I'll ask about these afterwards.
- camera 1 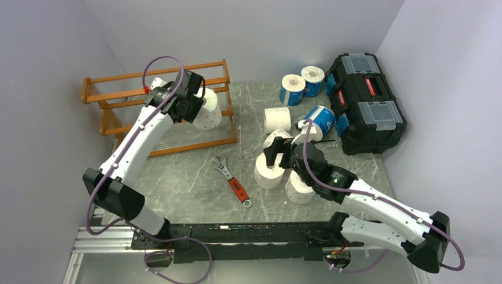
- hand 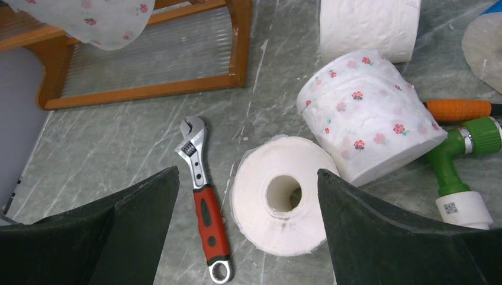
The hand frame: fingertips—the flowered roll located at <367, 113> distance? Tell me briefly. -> The flowered roll located at <367, 113> is 149 mm away.
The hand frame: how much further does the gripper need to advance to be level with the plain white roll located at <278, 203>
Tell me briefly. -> I'd say 39 mm.
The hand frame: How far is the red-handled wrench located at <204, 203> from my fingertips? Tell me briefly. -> Around 243 mm, I'd say.
